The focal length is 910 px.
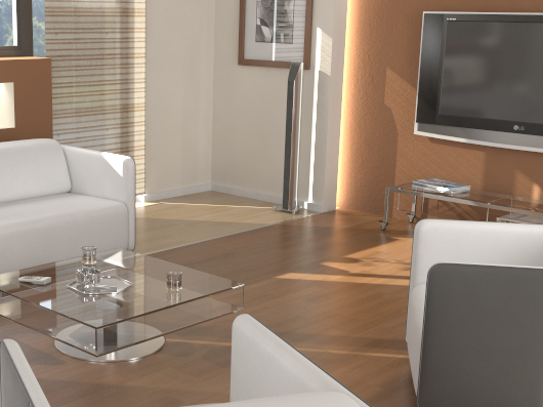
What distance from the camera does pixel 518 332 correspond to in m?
3.44

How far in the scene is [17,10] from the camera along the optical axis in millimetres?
6497

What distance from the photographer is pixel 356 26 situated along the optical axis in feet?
23.6

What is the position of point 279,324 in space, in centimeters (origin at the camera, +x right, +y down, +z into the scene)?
(4, 62, 464)

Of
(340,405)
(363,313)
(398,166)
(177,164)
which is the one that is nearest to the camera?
(340,405)

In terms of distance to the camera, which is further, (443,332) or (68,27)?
(68,27)

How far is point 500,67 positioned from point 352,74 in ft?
4.14

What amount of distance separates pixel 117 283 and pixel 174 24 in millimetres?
3715

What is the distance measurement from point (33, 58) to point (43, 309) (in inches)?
105

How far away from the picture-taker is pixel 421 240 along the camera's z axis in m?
4.12

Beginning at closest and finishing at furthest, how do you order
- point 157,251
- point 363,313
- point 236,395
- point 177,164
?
point 236,395 → point 363,313 → point 157,251 → point 177,164

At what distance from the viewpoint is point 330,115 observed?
7181mm

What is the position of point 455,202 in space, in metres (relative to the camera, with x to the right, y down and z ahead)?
(1.34, 0.00, 6.85)

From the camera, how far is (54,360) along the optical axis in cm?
402

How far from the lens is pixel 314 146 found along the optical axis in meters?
7.29

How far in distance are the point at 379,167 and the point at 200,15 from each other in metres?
1.97

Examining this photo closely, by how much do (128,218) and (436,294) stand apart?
266 centimetres

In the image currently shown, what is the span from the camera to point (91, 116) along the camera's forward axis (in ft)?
22.6

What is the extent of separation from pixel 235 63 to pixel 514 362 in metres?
4.74

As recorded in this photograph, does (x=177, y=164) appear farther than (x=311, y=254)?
Yes

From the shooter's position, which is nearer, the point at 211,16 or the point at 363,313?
the point at 363,313

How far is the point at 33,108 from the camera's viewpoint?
6.35m

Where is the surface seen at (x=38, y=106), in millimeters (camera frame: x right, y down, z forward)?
(-1660, -697, 6380)
